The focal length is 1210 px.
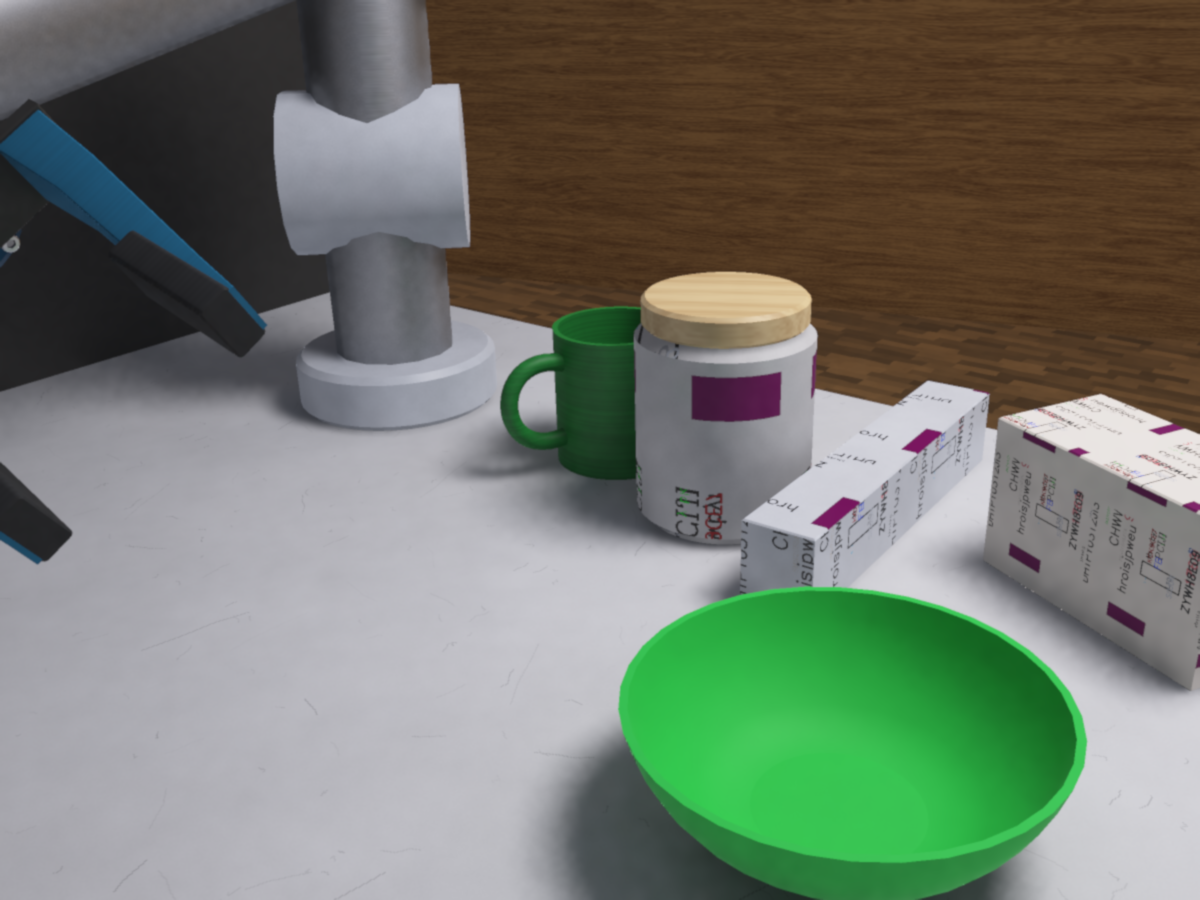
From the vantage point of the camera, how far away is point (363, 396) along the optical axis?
2.404ft

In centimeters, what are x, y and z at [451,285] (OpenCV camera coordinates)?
(-42.2, -46.8, 343.2)

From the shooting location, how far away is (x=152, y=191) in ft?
2.898

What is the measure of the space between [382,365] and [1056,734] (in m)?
0.480

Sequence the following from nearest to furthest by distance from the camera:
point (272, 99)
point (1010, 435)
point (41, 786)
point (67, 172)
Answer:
point (67, 172) → point (41, 786) → point (1010, 435) → point (272, 99)

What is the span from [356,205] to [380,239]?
0.027 metres

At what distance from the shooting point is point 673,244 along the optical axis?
3.238 meters

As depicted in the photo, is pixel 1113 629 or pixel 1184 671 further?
pixel 1113 629

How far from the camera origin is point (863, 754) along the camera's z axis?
0.438m

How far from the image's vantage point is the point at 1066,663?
0.495 m

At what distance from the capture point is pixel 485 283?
3441mm

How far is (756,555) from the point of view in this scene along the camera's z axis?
0.533 meters

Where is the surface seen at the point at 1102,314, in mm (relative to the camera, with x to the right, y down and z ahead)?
(1194, -322, 2868)

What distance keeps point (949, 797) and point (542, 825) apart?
0.459 ft

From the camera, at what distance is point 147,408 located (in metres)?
0.792

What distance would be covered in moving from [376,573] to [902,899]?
1.018 feet

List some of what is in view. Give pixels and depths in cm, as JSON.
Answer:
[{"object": "box", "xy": [865, 492], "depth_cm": 55.1}, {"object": "mug", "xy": [585, 393], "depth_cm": 65.4}]
